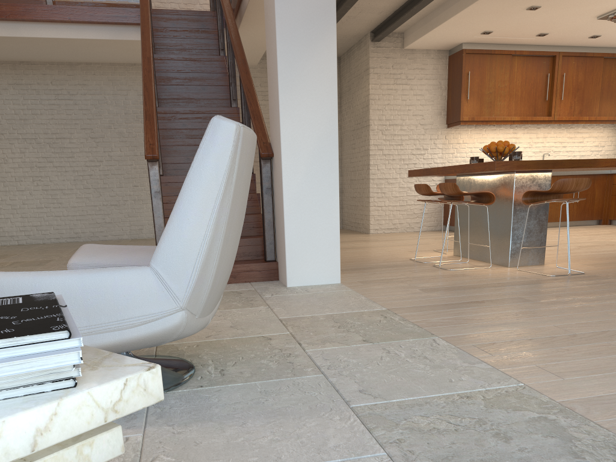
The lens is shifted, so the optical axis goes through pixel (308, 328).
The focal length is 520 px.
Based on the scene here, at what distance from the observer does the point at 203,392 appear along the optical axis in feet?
6.64

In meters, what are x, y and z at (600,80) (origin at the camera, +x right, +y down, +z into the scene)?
(4.78, -4.06, 8.56)

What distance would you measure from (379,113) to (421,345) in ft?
22.1

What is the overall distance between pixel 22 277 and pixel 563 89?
9235 mm

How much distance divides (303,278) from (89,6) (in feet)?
18.8

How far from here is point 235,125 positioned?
173 centimetres

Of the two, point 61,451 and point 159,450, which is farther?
point 159,450

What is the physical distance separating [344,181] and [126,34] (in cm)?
426

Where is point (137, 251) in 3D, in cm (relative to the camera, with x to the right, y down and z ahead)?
(-80, -36, 245)

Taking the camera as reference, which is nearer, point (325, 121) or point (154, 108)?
point (325, 121)

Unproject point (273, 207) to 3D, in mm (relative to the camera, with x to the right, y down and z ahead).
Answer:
(-291, -1021, 4405)

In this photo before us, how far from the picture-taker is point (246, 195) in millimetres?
2072

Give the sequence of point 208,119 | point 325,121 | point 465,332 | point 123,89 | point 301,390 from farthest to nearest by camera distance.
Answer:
point 123,89 > point 208,119 > point 325,121 > point 465,332 > point 301,390

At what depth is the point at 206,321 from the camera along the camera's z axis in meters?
2.06

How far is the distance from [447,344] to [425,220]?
22.2ft

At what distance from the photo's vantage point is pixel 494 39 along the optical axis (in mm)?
7764

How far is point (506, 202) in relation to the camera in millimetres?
4725

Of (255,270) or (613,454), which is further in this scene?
(255,270)

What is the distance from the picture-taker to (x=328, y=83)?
12.7ft

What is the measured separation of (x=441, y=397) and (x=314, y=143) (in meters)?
2.67

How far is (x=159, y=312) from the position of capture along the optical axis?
5.74ft

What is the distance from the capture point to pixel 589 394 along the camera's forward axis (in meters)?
1.88

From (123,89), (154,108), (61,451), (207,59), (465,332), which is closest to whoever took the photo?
(61,451)
